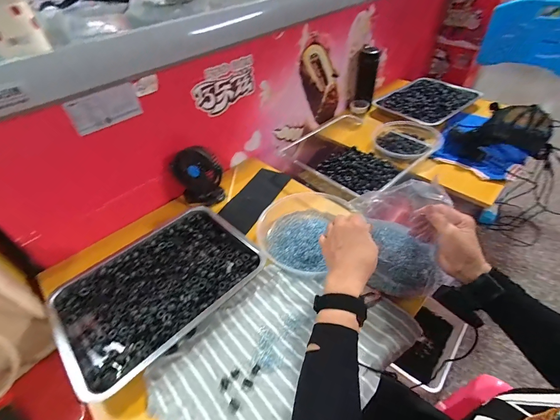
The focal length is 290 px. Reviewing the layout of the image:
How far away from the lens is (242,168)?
32.51 inches

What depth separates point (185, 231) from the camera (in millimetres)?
655

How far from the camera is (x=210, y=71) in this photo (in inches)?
26.13

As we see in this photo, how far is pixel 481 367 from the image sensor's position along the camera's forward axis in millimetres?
944

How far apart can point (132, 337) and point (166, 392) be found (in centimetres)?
11.3

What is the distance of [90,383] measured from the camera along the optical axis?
430 mm

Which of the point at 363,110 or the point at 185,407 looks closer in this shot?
the point at 185,407

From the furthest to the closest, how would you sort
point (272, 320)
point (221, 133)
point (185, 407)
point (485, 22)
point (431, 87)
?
point (485, 22)
point (431, 87)
point (221, 133)
point (272, 320)
point (185, 407)

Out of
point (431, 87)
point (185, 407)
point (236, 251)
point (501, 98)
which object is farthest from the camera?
point (501, 98)

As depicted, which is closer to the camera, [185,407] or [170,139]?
[185,407]

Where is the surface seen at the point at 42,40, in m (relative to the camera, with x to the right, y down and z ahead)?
(-0.399, -0.285, 0.489)

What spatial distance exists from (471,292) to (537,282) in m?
1.024

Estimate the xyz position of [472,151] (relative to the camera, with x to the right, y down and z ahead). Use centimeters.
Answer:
(59.7, -18.3, 90.6)

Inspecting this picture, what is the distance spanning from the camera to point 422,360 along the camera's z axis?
982mm

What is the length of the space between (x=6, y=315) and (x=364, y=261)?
0.581 m

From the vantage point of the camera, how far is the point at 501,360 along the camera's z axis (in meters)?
0.943

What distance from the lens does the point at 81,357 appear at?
48.2 centimetres

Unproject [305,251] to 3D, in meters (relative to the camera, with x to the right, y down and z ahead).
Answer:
(0.050, 0.081, 0.575)

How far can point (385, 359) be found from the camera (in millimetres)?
458

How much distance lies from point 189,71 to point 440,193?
563 millimetres

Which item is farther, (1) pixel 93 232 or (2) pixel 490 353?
(2) pixel 490 353

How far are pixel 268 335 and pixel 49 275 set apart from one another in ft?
1.563

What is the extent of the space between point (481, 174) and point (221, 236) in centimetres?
75.2
